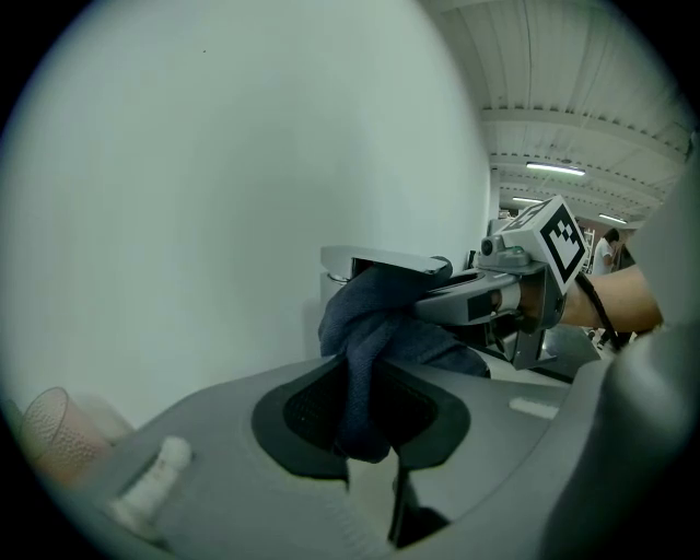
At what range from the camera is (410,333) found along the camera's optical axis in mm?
114

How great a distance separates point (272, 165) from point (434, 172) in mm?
464

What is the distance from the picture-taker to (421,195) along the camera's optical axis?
366 millimetres

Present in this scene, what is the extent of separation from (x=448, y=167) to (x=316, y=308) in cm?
67.0

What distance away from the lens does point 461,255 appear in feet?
2.992

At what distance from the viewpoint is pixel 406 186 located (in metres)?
0.310

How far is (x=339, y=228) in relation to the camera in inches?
8.38

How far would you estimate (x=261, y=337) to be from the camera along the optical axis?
169 mm

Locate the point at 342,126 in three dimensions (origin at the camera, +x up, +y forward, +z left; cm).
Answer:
(20.1, 17.2, 1.2)

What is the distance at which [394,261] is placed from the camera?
0.362 ft

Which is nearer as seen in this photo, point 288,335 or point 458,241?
point 288,335

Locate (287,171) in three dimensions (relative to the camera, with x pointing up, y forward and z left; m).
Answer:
(0.109, 0.144, 0.066)

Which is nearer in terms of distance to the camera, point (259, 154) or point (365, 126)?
point (259, 154)

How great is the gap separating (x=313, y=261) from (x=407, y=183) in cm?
26.9

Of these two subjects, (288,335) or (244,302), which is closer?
(244,302)

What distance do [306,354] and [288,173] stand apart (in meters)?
0.232

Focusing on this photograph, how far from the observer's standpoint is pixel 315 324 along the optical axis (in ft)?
0.729
